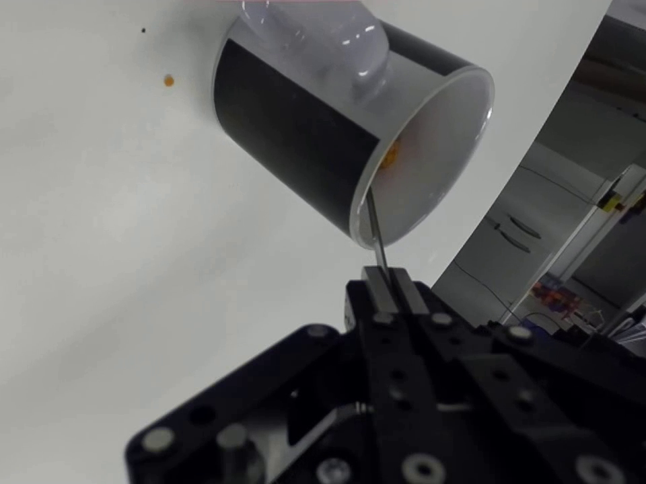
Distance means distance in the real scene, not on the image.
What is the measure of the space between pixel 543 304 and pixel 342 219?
2758 mm

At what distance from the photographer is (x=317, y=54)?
180mm

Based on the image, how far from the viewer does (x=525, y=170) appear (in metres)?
2.199

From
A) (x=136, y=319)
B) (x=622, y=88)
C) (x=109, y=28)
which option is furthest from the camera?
(x=622, y=88)

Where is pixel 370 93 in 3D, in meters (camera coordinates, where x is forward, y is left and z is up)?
(0.176, -0.018, 0.057)

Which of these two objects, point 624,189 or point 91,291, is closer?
point 91,291

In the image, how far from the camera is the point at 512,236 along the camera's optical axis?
7.837 feet

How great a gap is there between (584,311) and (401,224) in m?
2.750

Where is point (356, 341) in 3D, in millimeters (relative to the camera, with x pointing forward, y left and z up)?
(123, -9, -26)

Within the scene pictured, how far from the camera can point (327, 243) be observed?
1.353ft

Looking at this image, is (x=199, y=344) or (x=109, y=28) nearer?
(x=109, y=28)

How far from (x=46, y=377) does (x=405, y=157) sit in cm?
24.0

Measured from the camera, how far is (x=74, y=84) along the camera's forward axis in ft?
0.560

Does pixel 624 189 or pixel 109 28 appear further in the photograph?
pixel 624 189

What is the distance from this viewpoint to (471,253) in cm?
261.2

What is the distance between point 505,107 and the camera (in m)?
0.525

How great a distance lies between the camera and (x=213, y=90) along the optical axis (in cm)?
21.9

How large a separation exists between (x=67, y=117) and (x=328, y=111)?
0.103 metres

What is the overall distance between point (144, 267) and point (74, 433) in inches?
5.85

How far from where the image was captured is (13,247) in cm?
19.4

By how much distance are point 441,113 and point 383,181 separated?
4.7 cm

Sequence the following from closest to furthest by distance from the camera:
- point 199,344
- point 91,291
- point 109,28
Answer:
point 109,28 → point 91,291 → point 199,344

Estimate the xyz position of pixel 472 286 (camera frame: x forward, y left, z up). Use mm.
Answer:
(2627, -830, -249)
